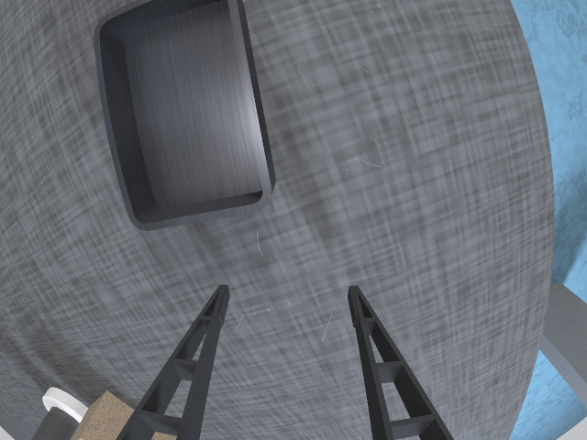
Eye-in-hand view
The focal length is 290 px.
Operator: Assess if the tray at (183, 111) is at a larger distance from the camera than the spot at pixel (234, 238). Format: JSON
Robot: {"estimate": false}
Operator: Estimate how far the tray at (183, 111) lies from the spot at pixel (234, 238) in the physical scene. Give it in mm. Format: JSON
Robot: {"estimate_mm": 77}
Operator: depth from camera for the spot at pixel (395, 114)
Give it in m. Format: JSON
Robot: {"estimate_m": 0.140}
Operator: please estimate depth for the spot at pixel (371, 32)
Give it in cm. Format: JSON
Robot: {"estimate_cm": 12.6}
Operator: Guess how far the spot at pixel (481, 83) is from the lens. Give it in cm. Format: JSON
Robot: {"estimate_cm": 13.2}
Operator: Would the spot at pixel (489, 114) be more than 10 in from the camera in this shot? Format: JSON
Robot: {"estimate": false}
